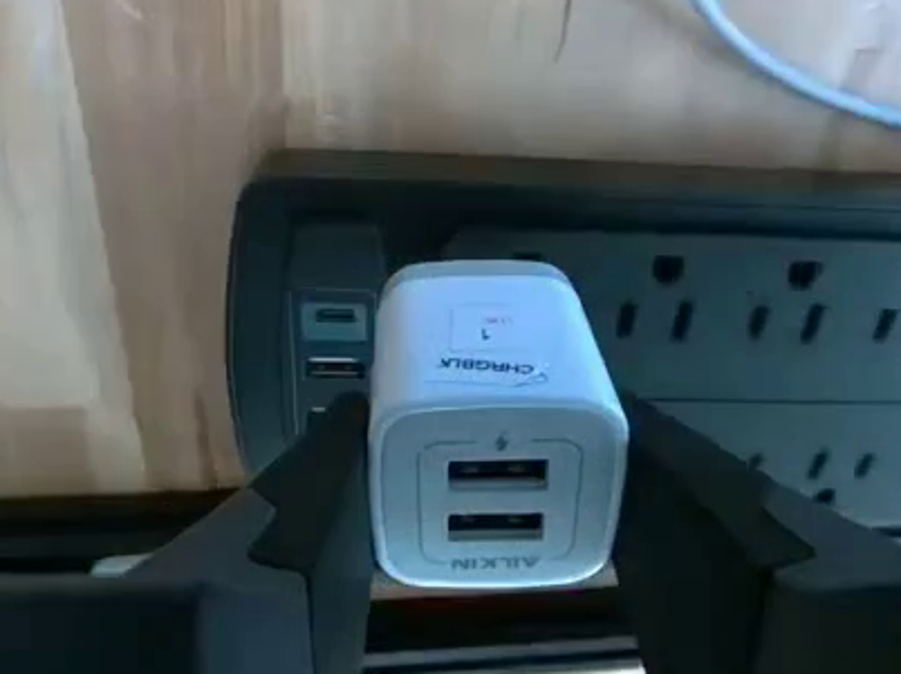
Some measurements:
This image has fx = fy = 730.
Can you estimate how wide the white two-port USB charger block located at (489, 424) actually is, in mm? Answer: Roughly 30 millimeters
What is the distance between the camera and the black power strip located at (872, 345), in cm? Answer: Roughly 16.7 centimeters
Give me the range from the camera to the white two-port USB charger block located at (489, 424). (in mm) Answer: Roughly 84 millimeters
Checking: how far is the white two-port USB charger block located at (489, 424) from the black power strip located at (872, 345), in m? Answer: Roughly 0.127 meters
